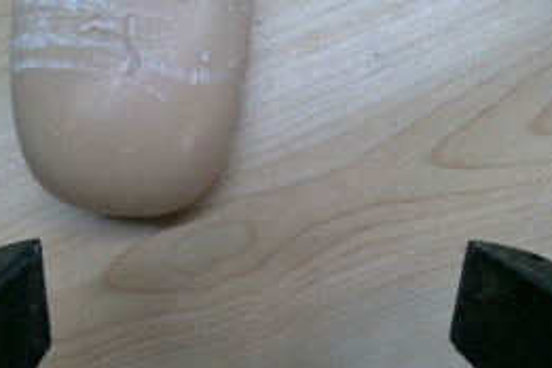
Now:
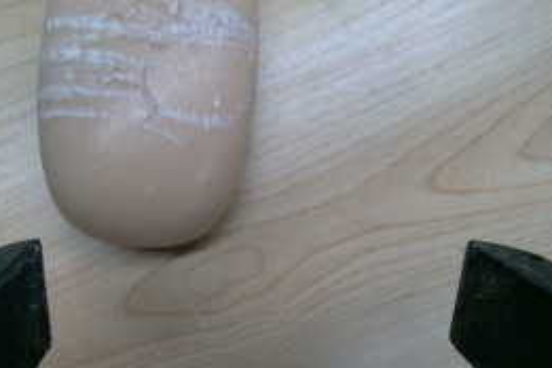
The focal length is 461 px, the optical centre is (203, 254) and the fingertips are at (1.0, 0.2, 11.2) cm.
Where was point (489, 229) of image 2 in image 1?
[497, 208]
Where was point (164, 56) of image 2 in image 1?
[149, 3]
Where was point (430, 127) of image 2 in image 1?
[437, 96]
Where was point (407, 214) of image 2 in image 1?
[409, 190]
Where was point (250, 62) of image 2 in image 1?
[244, 14]
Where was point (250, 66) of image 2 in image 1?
[244, 19]
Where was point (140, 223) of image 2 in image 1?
[120, 189]
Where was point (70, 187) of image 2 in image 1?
[43, 146]
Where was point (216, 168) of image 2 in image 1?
[204, 130]
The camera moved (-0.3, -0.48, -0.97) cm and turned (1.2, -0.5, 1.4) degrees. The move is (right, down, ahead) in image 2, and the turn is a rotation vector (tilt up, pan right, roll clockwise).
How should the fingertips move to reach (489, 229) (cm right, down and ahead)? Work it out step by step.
In image 1: (497, 208)
Lens distortion: small
Without the rotation = (497, 208) rotated by (-1.2, 0.5, -1.4) degrees = (501, 210)
Parallax in y = 210 − 229 = -19 px
Pixels from centre = 210 − 254 = -44 px
Depth = (focal length × move down − pixels from centre × move ahead) / parallax = (461 × (-0.48) − (-44) × (-0.97)) / (-19) = (-221.28 − 42.68) / (-19) = -263.96 / (-19) = 13.9 cm
Right of the camera = (x − centre x) × depth / focal length = (489 − 203) × 13.9 / 461 = 8.6 cm
Down from the camera = (y − centre y) × depth / focal length = (229 − 254) × 13.9 / 461 = -0.8 cm
Offset = (right, down, depth) − fingertips = (8.6, -0.8, 13.9) − (1.0, 0.2, 11.2) = (7.6, -1.0, 2.7) cm
Would closing now pinch that exact spot? no
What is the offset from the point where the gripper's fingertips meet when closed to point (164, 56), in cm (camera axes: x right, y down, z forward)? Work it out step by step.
In image 1: (149, 3)
Lens distortion: small
Without the rotation = (149, 3) rotated by (-1.2, 0.5, -1.4) degrees = (148, 17)
Parallax in y = 17 − 56 = -39 px
Pixels from centre = 17 − 254 = -237 px
Depth = (focal length × move down − pixels from centre × move ahead) / parallax = (461 × (-0.48) − (-237) × (-0.97)) / (-39) = (-221.28 − 229.89) / (-39) = -451.17 / (-39) = 11.6 cm
Right of the camera = (x − centre x) × depth / focal length = (164 − 203) × 11.6 / 461 = -1.0 cm
Down from the camera = (y − centre y) × depth / focal length = (56 − 254) × 11.6 / 461 = -5.0 cm
Offset = (right, down, depth) − fingertips = (-1.0, -5.0, 11.6) − (1.0, 0.2, 11.2) = (-2.0, -5.2, 0.4) cm
Would closing now pinch that exact spot? no
